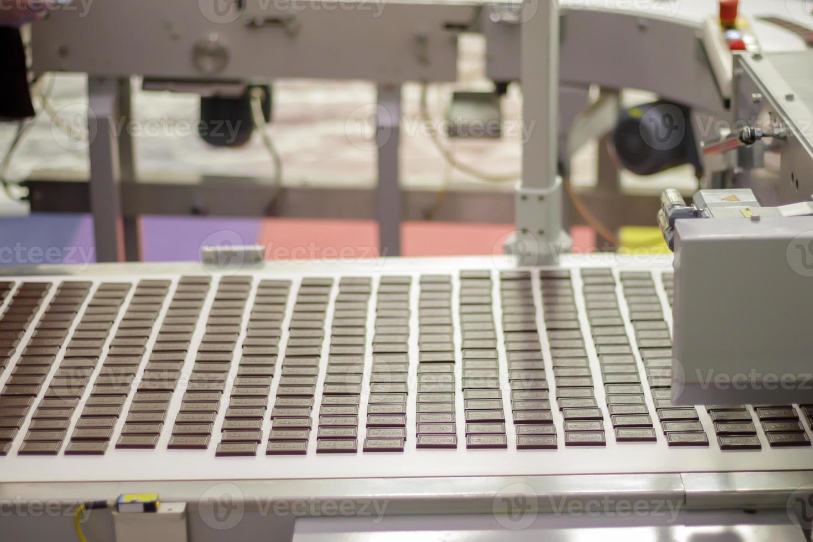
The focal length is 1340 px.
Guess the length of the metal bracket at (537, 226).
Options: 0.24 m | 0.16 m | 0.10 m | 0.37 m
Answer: 0.10 m
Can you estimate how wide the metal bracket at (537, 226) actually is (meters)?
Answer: 0.07 m
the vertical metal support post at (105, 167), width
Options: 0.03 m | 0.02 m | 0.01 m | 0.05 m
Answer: 0.05 m
